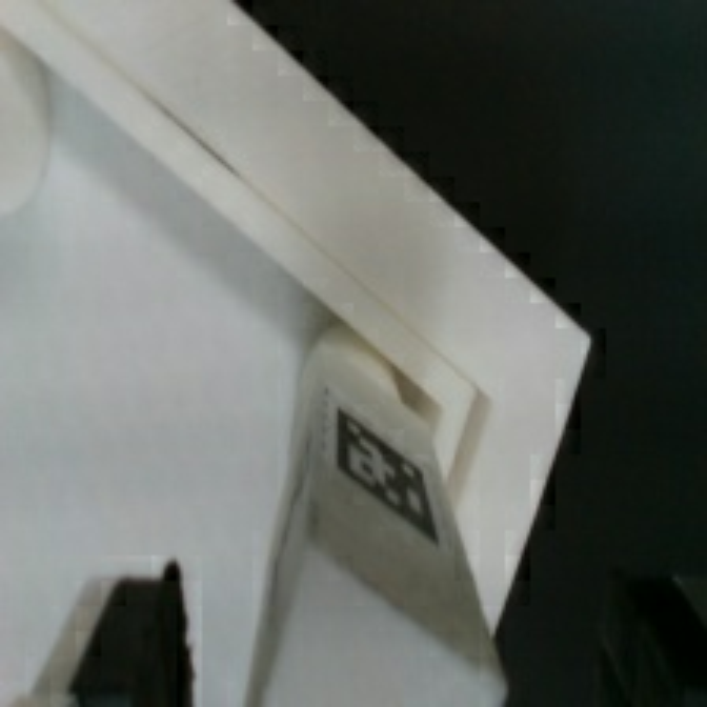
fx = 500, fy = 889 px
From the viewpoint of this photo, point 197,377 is 6.1 inches away.
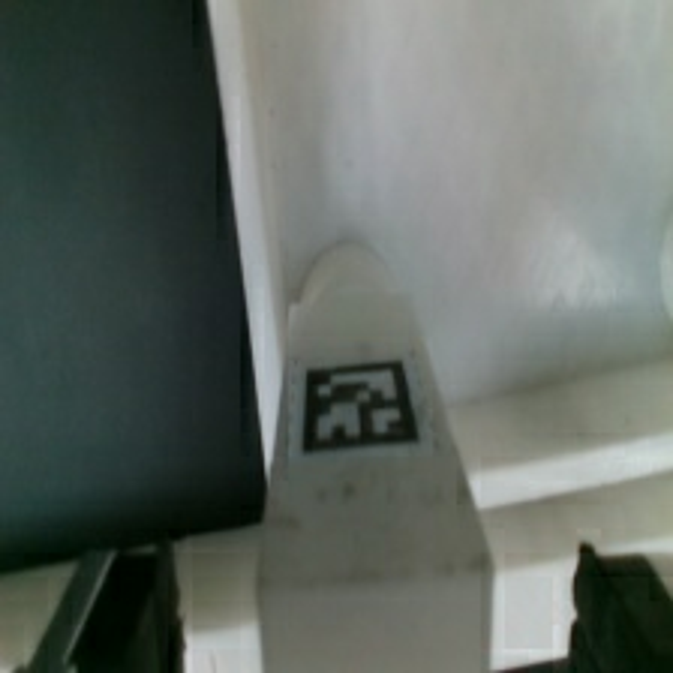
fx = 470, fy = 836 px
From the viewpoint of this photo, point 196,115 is 5.3 inches away.
